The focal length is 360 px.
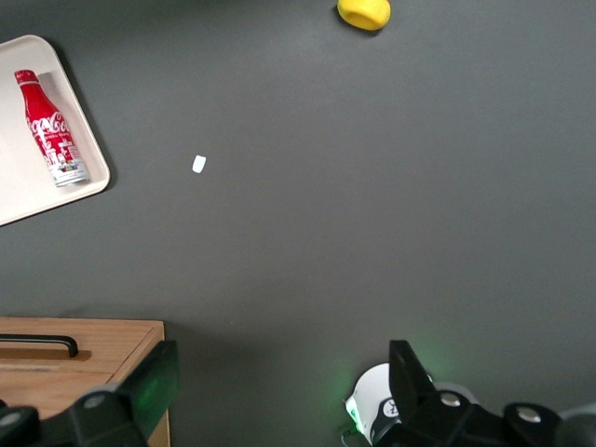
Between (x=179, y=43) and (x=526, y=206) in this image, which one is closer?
(x=179, y=43)

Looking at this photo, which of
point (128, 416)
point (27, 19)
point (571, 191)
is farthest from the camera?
point (571, 191)

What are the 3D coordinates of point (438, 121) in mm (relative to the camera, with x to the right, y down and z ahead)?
(242, -183, 637)

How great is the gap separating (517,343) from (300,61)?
0.704 meters

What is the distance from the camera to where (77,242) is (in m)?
0.663

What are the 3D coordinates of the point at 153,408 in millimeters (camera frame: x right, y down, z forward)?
(-49, 61, 117)

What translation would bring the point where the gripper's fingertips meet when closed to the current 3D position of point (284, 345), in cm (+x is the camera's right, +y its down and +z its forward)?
(-2.6, 19.3, 56.7)

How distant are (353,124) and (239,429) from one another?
669 mm

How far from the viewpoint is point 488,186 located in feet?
2.185

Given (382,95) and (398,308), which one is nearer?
(382,95)

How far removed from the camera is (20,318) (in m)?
0.684

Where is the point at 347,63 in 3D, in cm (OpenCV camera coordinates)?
(7.8, -27.4, 61.0)

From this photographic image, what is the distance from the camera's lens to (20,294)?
2.232ft

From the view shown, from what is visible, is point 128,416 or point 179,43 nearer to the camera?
point 128,416

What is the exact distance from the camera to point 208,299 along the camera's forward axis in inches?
27.34

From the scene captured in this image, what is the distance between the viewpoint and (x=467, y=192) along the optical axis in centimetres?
66.7

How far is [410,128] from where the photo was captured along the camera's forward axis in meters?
0.638

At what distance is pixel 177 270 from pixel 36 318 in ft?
0.948

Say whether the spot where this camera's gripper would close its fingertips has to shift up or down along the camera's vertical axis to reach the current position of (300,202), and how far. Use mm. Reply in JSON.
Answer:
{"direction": "up", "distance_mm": 93}

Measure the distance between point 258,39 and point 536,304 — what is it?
0.736 m

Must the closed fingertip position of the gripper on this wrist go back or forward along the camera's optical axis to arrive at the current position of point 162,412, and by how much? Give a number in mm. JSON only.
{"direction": "back", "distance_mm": 29}

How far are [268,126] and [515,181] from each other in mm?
468

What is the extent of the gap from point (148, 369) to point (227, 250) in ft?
1.855

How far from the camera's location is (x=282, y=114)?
624 mm

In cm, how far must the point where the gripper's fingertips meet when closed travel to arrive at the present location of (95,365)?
53.2

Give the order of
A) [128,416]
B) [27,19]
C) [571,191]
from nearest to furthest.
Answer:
[128,416], [27,19], [571,191]

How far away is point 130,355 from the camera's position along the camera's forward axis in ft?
1.919
